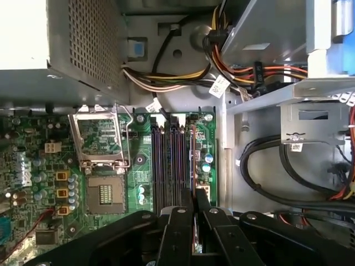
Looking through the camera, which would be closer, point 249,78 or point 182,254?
point 182,254

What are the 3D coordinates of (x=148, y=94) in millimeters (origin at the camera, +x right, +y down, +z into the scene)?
(-31, -44, 238)

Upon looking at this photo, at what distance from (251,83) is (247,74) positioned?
0.011 meters

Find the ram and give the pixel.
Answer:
[194, 166]

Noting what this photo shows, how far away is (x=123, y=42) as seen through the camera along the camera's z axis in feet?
0.701

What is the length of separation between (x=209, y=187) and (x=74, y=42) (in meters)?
0.176

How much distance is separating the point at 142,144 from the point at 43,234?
144 mm

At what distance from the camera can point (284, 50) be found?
0.183 metres

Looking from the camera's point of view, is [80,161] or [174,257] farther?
[80,161]

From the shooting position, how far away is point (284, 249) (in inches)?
3.55

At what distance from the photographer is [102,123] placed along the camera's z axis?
0.230 meters

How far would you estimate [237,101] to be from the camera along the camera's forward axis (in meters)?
0.234

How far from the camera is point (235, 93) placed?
0.750 feet

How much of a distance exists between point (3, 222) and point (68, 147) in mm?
103

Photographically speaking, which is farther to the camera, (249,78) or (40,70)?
(249,78)

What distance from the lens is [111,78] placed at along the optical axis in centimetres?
17.6

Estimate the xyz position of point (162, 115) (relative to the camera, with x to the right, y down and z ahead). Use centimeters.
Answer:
(-1.6, -2.1, 22.3)

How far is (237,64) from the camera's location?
0.216 m
